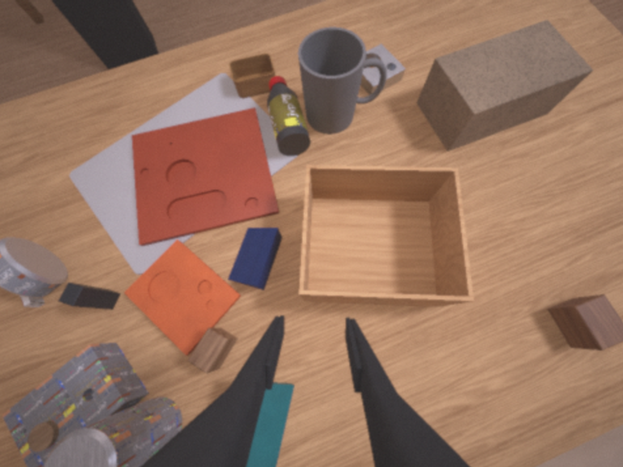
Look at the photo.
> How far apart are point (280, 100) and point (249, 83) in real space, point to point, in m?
approx. 0.091 m
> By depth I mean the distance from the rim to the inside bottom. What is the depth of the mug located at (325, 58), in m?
approx. 0.108 m
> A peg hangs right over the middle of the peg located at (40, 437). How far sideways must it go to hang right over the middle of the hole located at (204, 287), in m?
approx. 0.229 m
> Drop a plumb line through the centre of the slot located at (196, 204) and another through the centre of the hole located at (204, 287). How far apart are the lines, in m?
approx. 0.132 m
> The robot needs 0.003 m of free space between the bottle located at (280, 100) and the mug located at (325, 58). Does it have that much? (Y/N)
Y
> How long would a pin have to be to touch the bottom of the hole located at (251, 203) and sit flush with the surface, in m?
approx. 0.006 m
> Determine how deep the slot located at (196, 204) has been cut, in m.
approx. 0.006 m
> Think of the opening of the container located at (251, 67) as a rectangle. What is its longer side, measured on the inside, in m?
approx. 0.070 m
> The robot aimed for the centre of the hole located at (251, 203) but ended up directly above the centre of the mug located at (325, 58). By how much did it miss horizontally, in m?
approx. 0.215 m
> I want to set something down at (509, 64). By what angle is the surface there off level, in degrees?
approx. 0°
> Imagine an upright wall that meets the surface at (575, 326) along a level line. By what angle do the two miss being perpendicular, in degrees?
approx. 90°
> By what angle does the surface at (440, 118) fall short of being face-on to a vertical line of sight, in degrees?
approx. 90°
